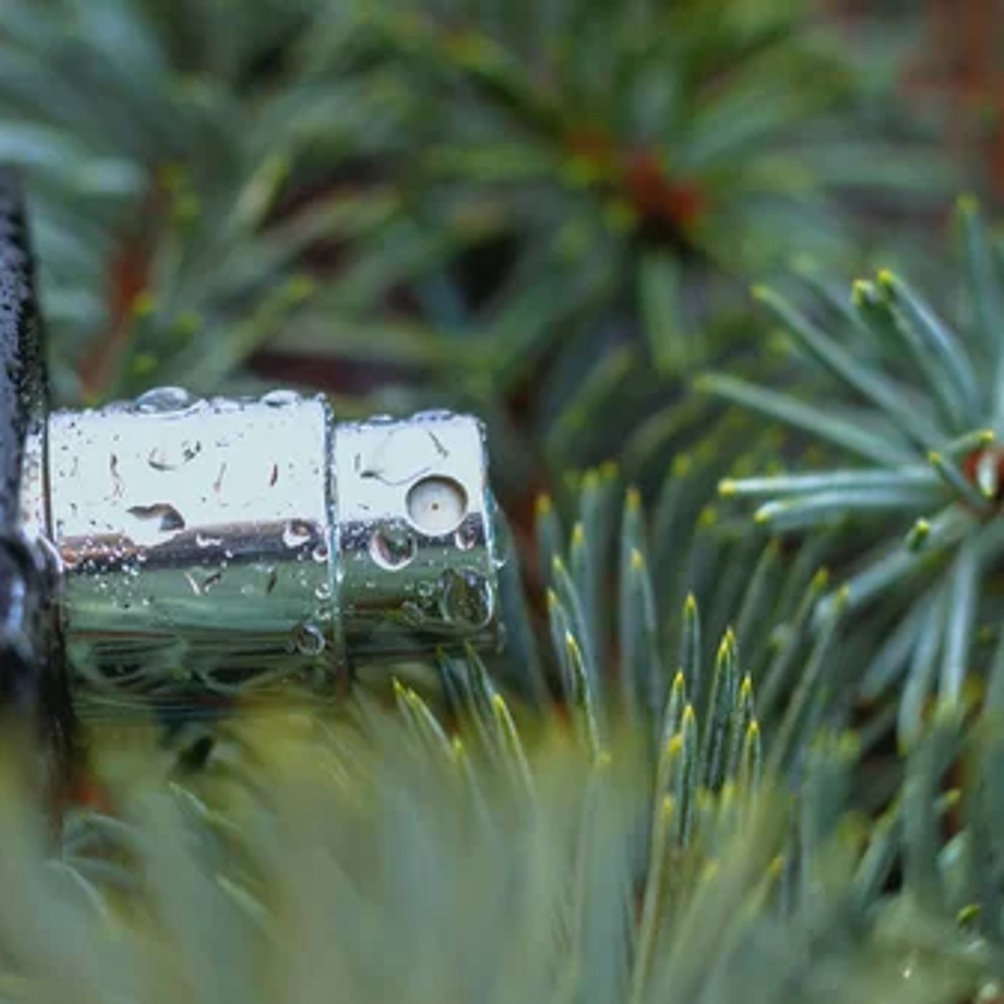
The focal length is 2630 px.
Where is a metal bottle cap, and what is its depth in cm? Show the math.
Location: (257, 540)
Endpoints: (55, 546), (490, 540)
Span in pixels = sqrt((490 - 55)^2 + (546 - 540)^2) = 435 px
Physical span ≈ 2.4 cm
Distance = focal length * physical span / span in pixels = 2630 * 2.4 / 435 = 14.5 cm
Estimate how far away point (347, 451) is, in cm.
14.5
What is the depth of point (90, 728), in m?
0.148
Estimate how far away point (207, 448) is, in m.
0.143
